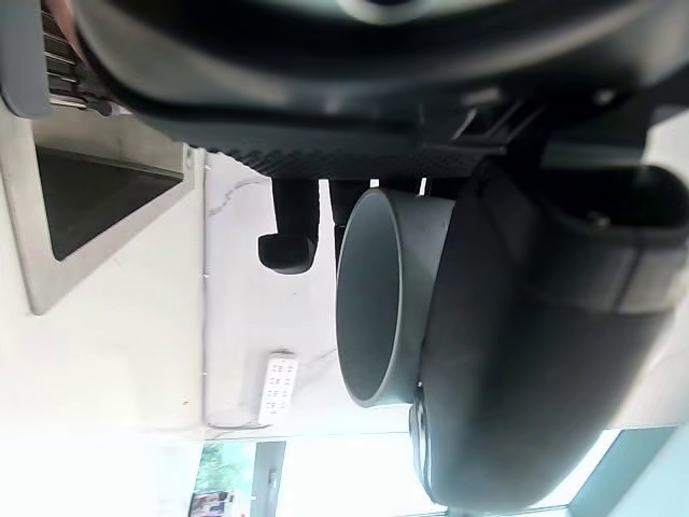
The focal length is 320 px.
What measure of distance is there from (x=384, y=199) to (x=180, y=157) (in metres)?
0.444

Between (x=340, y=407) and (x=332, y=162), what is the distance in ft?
3.185

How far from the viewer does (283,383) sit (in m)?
0.829

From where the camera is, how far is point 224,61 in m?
0.041

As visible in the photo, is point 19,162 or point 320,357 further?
point 320,357

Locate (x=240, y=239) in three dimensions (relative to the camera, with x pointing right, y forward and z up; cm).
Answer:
(-25.2, 66.5, 7.4)

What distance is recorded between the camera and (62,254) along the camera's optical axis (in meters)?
0.199

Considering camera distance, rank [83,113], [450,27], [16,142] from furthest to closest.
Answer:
[83,113]
[16,142]
[450,27]

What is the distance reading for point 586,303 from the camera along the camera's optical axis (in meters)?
0.042

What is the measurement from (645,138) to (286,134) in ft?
0.169

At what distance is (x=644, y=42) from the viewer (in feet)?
0.122

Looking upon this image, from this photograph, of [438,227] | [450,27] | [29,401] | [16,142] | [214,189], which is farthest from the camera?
[214,189]

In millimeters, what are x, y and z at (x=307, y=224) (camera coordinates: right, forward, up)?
(-22, 132, 21)

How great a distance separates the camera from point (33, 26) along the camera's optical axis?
13.6cm

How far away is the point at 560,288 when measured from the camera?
0.042m

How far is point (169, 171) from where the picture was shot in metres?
0.443

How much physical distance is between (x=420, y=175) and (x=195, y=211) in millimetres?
585

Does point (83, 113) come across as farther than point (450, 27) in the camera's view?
Yes

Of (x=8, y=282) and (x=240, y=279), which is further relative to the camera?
(x=240, y=279)

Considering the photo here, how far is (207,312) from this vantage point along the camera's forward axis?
71.5 centimetres

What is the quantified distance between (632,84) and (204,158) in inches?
25.98

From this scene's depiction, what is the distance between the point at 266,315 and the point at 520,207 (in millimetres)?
760

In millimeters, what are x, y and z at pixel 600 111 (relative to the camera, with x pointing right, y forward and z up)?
(32, 43, 22)
